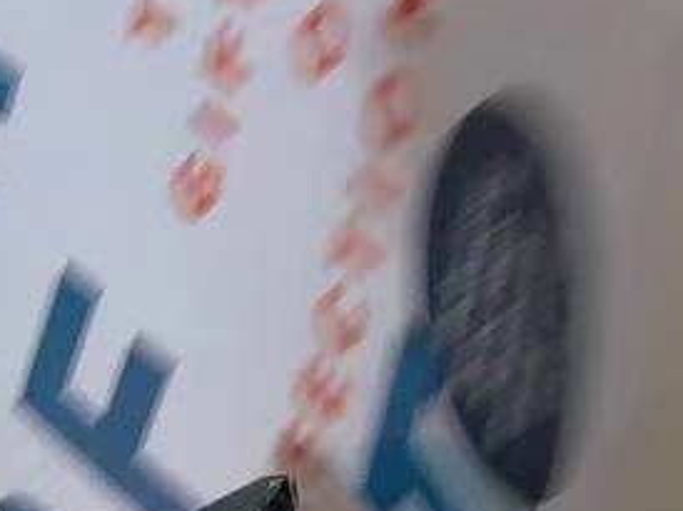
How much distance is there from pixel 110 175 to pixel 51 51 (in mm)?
19

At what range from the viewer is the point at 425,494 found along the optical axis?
11.5 centimetres

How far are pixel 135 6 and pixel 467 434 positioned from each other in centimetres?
6.9

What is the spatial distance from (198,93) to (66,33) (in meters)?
0.024

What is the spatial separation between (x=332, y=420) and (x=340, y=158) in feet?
0.102

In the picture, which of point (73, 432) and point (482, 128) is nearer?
point (482, 128)

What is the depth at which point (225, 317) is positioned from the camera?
0.131 m

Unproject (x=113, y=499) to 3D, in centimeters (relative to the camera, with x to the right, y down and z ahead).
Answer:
(-3.2, 3.4, 14.5)

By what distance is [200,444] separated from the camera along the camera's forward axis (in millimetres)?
135

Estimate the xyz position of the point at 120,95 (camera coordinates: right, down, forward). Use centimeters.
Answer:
(-2.8, -2.0, 13.9)

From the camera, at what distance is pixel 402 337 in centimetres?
11.6

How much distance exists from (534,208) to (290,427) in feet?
0.143

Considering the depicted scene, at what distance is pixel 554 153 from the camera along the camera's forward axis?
101 mm

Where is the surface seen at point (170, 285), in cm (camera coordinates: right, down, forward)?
(-2.2, 0.4, 13.6)

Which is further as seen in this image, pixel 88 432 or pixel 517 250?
pixel 88 432

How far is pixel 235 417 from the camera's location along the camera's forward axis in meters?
0.131

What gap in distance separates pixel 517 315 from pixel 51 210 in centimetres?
7.3

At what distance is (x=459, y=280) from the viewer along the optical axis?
11.0 centimetres

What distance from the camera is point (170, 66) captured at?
134mm

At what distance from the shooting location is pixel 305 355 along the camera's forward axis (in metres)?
0.124
